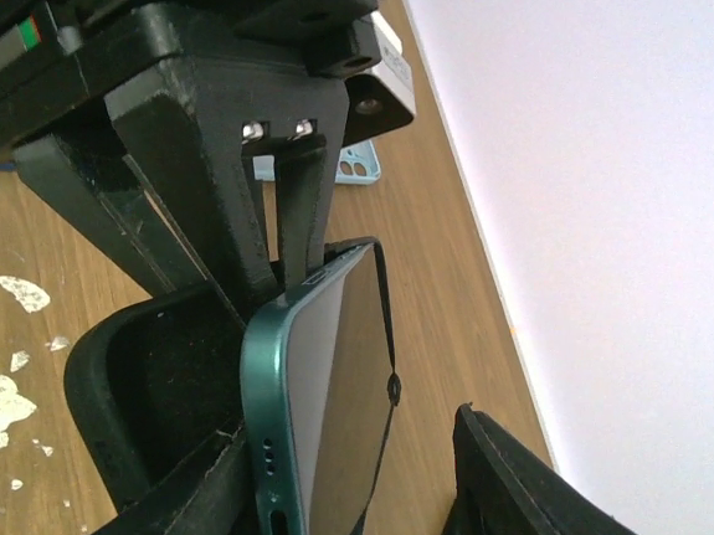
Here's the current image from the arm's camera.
depth from camera for point column 123, row 42
I need it in centimetres. approx. 8.6 centimetres
How much distance separates the camera from point column 291, row 473, in centimetres? approx. 7.8 centimetres
Point column 510, row 173 — depth, in centimetres? approx. 54.3 centimetres
Is point column 179, row 158 at less than 20 centimetres from the camera? yep
